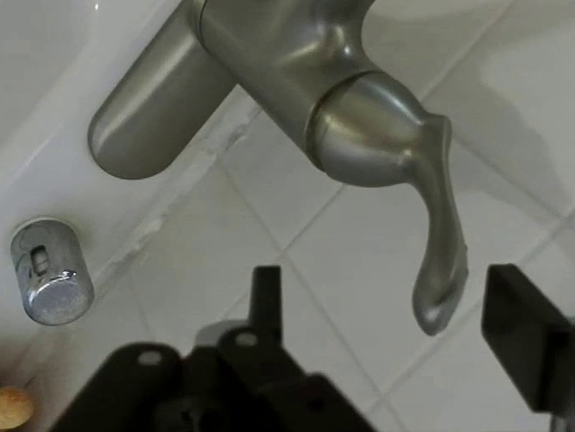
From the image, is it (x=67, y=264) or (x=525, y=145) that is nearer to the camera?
(x=525, y=145)

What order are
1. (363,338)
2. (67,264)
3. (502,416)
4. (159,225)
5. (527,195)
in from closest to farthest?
(502,416) → (527,195) → (363,338) → (67,264) → (159,225)

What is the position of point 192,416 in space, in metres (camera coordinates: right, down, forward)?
(-0.018, 0.037, 0.114)

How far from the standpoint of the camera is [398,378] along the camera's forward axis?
28.5 centimetres

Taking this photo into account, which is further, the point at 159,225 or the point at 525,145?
the point at 159,225

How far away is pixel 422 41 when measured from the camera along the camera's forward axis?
35.2 centimetres

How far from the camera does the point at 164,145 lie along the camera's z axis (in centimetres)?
40.7

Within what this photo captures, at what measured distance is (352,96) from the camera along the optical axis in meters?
0.26

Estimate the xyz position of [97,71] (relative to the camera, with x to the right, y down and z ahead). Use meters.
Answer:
(-0.115, -0.087, 0.373)

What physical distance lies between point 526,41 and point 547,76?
0.03 m

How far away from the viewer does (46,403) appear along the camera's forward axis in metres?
0.46

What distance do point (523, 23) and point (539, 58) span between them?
0.083ft

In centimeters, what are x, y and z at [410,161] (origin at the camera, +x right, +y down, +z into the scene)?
(4.8, -2.1, 24.1)

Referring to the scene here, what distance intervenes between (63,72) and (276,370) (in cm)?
31.9

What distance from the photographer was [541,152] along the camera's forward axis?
0.28 m

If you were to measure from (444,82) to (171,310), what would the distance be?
22.2 centimetres

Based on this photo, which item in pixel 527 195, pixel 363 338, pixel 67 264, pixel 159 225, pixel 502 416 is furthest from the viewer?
pixel 159 225

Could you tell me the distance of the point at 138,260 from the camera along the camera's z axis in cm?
45.0

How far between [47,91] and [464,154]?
251 mm

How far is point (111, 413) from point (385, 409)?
0.21 metres

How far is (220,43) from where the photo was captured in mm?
341

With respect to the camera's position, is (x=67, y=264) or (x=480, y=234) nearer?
(x=480, y=234)

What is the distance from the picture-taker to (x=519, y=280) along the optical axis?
152mm
